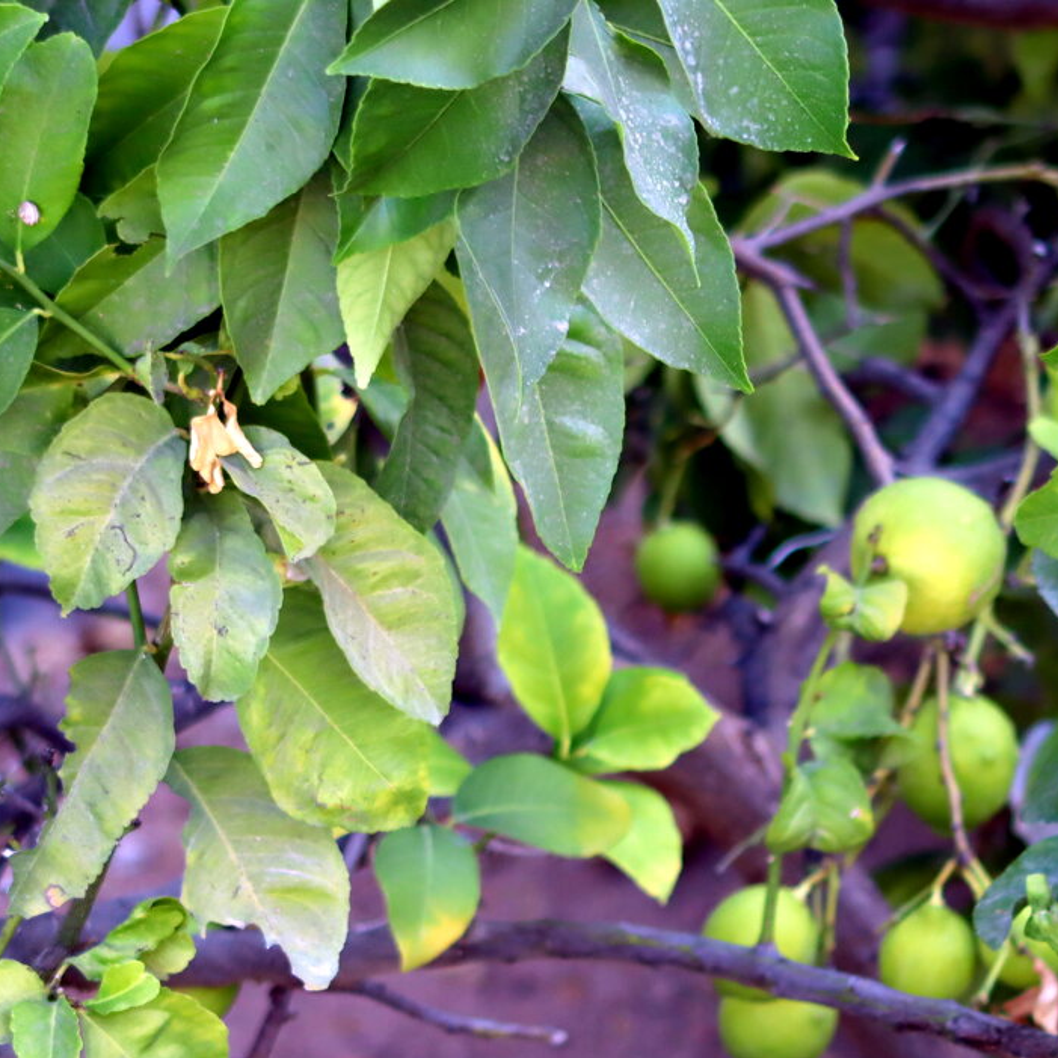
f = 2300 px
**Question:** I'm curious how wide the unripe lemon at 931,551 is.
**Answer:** 56 mm

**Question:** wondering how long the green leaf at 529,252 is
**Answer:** 102 mm

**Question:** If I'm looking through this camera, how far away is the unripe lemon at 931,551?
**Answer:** 881 mm

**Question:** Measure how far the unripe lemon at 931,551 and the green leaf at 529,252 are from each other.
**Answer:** 301 mm

